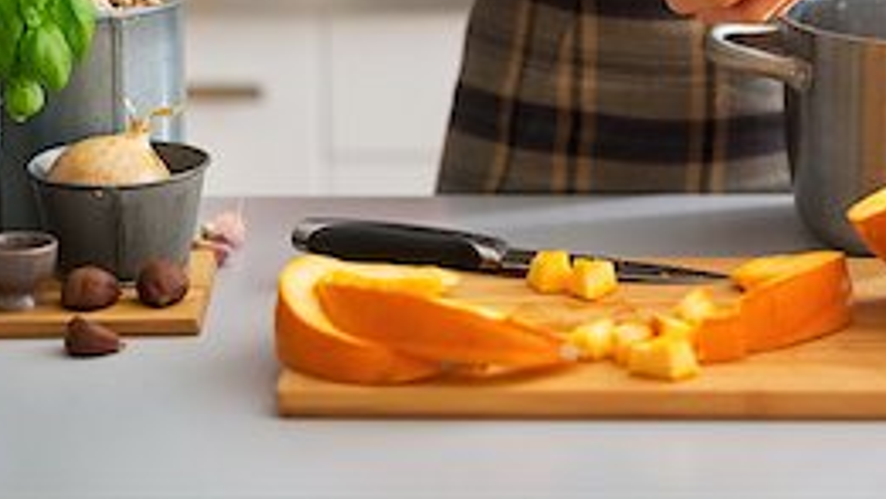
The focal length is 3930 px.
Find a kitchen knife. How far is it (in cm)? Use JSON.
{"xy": [453, 249], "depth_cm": 255.4}
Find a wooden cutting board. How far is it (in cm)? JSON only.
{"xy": [785, 381], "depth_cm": 235.1}
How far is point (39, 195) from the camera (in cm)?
253.2
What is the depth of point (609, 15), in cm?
301.8
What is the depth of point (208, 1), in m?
3.89
